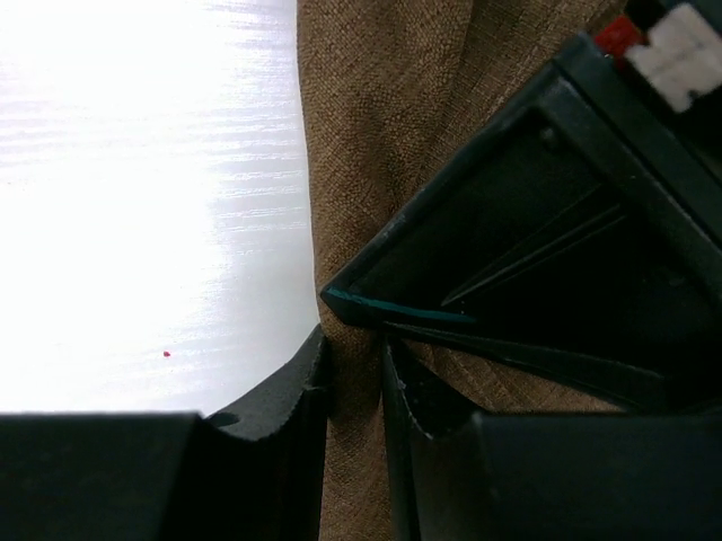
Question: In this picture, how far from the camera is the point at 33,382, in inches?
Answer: 5.5 inches

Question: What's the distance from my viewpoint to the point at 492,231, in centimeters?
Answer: 8.6 centimeters

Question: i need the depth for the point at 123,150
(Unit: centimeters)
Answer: 12.7 centimeters

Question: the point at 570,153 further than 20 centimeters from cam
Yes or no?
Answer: no

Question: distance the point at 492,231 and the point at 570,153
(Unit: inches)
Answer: 0.9 inches

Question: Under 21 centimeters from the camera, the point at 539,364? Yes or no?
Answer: yes

